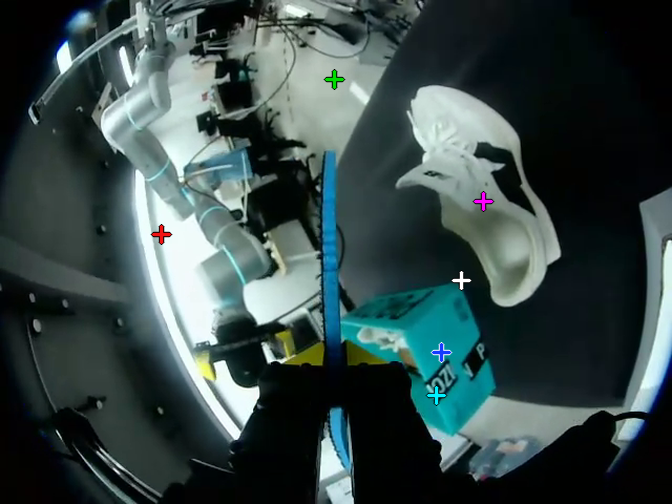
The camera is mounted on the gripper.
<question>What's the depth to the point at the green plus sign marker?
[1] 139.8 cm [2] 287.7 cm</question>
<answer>1</answer>
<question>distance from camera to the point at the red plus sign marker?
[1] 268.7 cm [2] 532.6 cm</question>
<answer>1</answer>
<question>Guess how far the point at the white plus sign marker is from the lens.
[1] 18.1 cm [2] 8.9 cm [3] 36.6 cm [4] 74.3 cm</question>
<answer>3</answer>
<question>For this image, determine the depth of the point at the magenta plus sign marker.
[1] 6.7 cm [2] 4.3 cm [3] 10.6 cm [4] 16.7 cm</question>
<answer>4</answer>
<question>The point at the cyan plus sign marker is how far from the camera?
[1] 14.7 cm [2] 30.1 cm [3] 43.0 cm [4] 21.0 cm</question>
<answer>2</answer>
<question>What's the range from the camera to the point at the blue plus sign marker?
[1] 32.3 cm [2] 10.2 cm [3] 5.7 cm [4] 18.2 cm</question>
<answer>1</answer>
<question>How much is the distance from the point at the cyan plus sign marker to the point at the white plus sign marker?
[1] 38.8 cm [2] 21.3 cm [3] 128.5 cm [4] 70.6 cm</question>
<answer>2</answer>
